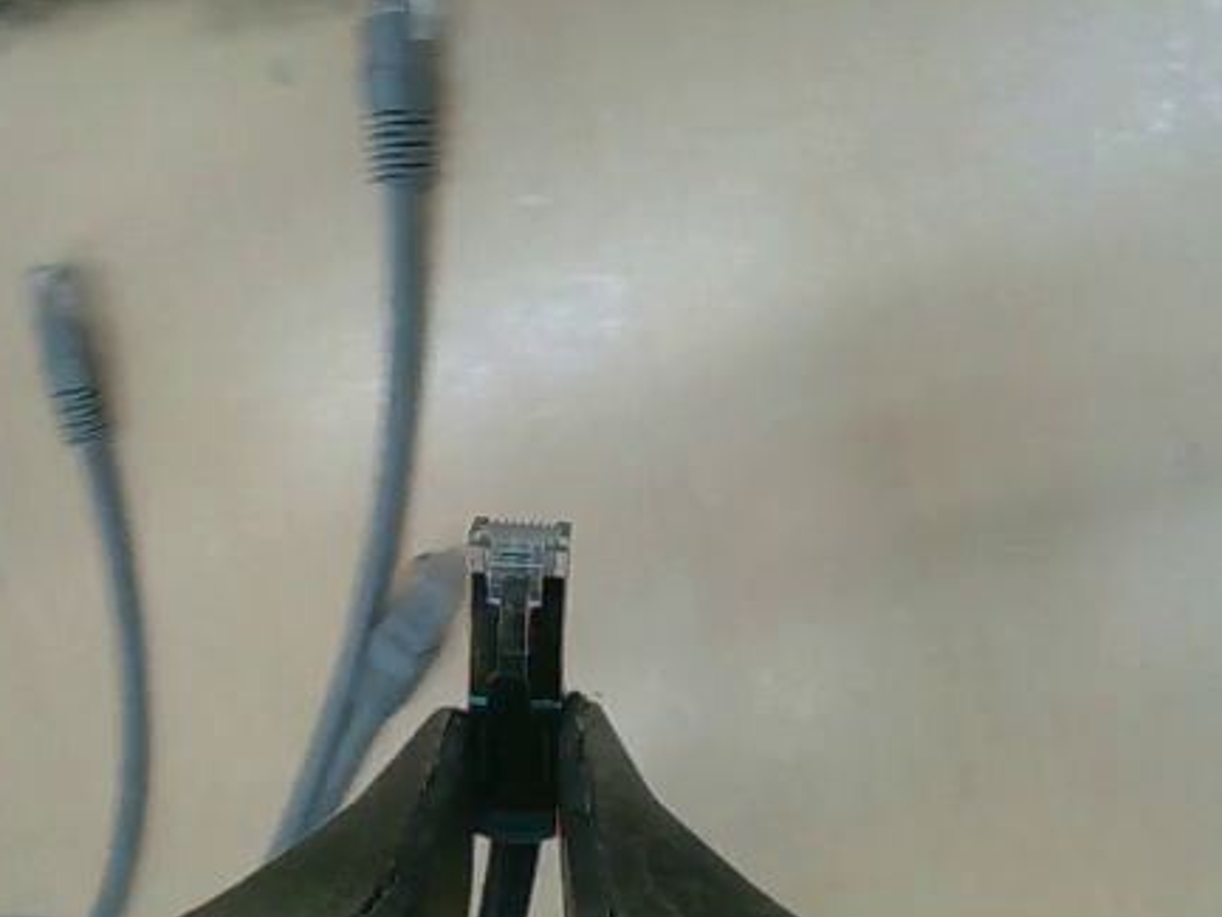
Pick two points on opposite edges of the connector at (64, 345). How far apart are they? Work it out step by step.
True size ~ 4.6 cm
Edges: (51, 265), (82, 443)
Size in pixels = sqrt((82 - 51)**2 + (443 - 265)**2) = 181 px
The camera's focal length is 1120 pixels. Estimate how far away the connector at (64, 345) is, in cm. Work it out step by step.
Depth = focal length * true size / size in pixels = 1120 * 4.6 / 181 = 28.5 cm
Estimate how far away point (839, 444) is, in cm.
22.3
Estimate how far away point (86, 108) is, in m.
0.270
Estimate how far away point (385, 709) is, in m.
0.273
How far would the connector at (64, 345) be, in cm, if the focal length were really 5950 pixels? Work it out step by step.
Depth = focal length * true size / size in pixels = 5950 * 4.6 / 181 = 151.2 cm
